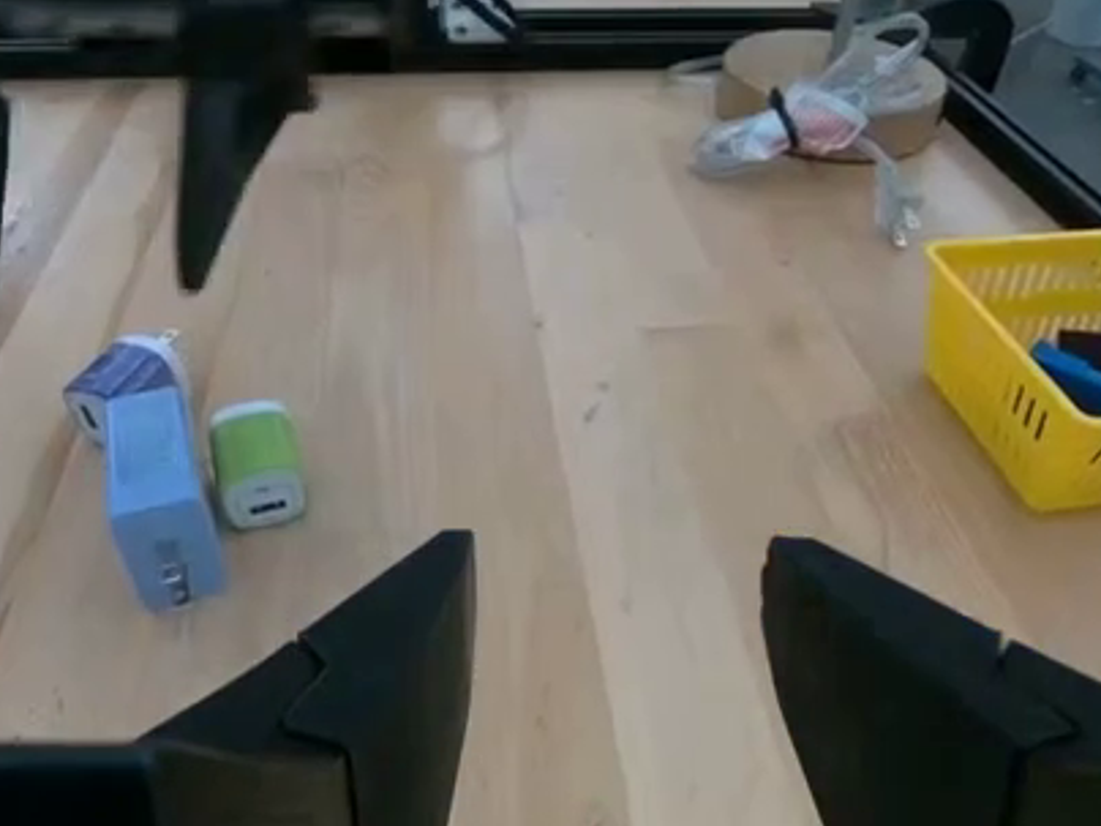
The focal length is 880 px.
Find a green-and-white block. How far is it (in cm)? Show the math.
Position in the image: (260, 459)
Opposite edges: (245, 401), (266, 528)
Apparent span = sqrt((266 - 245)^2 + (528 - 401)^2) = 129 px
Physical span: about 4.6 cm
Depth = focal length * physical span / apparent span = 880 * 4.6 / 129 = 31.4 cm
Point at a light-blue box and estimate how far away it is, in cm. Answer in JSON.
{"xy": [159, 508], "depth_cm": 26.5}
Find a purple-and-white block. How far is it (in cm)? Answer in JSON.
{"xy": [123, 374], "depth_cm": 33.3}
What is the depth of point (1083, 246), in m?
0.372
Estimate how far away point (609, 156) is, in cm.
54.0
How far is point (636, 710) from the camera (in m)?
0.268
